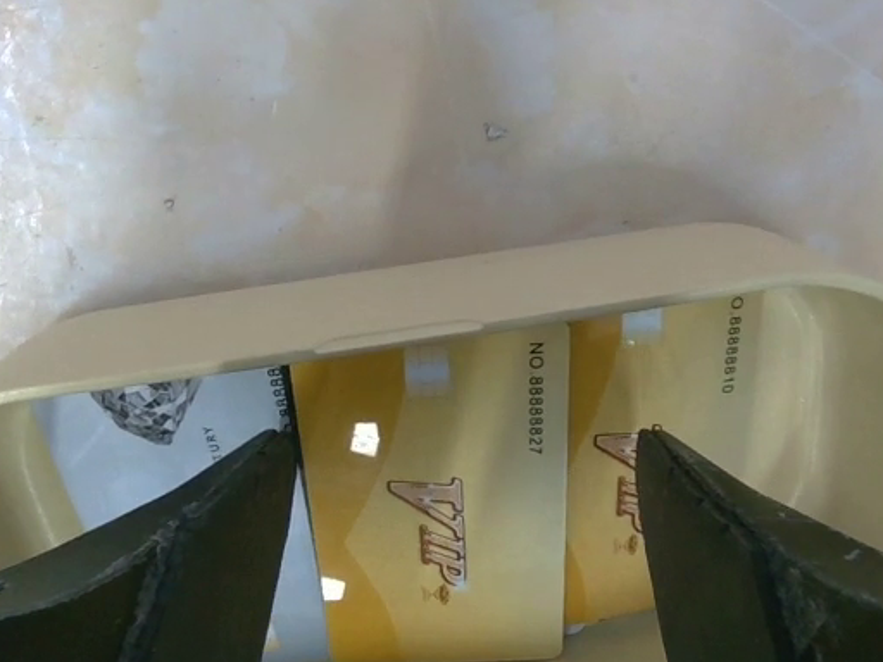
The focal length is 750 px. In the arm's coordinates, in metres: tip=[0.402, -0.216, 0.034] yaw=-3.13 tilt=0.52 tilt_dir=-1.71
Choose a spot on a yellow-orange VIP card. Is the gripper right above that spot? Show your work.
Yellow-orange VIP card: at (432, 421)
Spot straight below the gripper: (462, 445)
Offset right in the image ≈ -0.006 m
Offset up in the image ≈ 0.006 m
Image right, in the arm's axes = (cos(yaw), sin(yaw)) = (cos(-3.13), sin(-3.13)) = (-1.000, -0.012)
Image up, in the arm's axes = (-sin(yaw), cos(yaw)) = (0.012, -1.000)
Move = offset right × image right + offset up × image up = -0.006 × (-1.000, -0.012) + 0.006 × (0.012, -1.000) = (0.006, -0.006) m
Goal = tip + move = (0.402, -0.216) + (0.006, -0.006) = (0.408, -0.222) m
Length of the move = √(0.006² + (-0.006)²) = 0.008 m
Lined up (within 0.02 m)? 0.008 < 0.02, so yes
